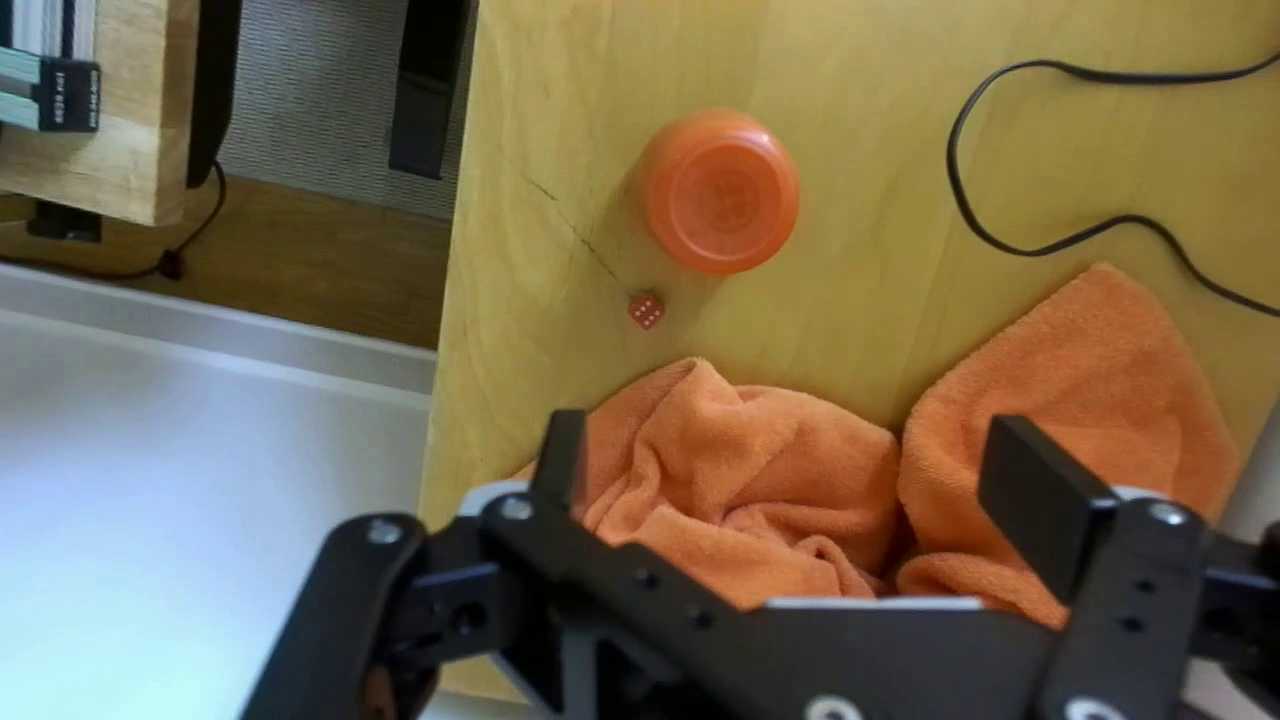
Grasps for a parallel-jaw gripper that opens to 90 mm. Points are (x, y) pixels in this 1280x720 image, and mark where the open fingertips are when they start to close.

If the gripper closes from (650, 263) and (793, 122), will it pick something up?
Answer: Yes

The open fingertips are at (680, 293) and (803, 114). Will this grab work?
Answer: Yes

